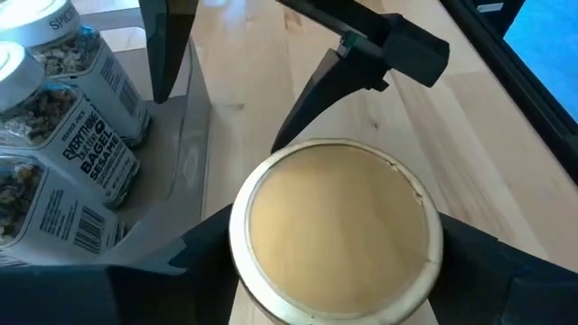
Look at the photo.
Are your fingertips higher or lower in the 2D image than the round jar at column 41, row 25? lower
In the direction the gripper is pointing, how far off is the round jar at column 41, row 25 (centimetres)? 8.0 centimetres
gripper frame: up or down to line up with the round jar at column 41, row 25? up
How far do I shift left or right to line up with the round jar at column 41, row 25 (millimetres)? 149 millimetres to the left
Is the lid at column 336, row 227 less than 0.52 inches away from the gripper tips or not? no
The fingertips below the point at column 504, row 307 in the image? no
